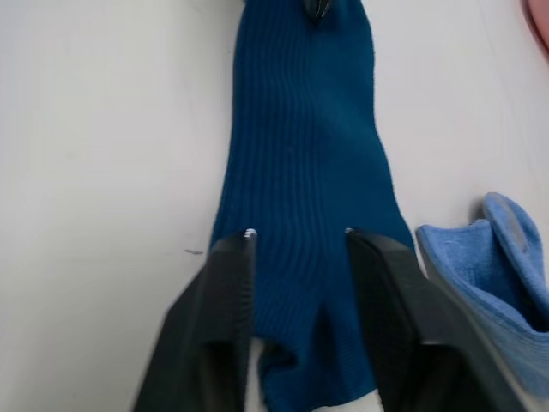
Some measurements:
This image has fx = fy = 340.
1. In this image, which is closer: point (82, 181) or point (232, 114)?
point (82, 181)
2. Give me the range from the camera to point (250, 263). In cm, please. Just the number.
7.7
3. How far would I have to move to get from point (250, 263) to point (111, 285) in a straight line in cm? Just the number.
4.6
